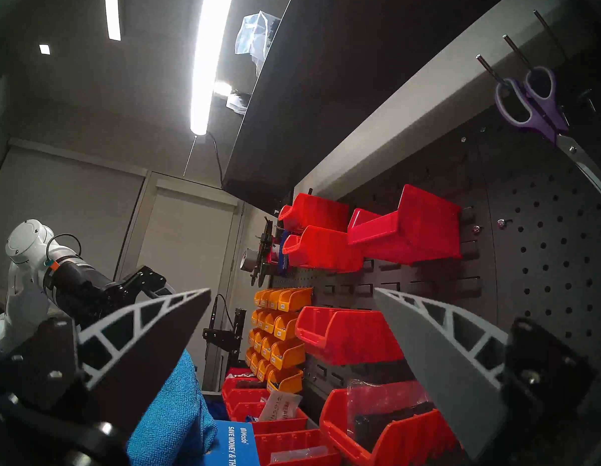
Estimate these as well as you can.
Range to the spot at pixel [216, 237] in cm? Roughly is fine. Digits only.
259
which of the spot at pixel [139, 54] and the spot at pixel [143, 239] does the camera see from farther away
spot at pixel [143, 239]
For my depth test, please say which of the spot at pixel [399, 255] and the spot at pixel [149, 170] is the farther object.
spot at pixel [149, 170]
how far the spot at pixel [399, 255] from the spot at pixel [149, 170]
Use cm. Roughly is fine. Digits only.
279
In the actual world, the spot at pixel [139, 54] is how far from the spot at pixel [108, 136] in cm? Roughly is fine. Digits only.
108
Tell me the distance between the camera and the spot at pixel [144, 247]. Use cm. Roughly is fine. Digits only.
226
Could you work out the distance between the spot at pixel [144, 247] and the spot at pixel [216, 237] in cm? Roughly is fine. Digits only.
73
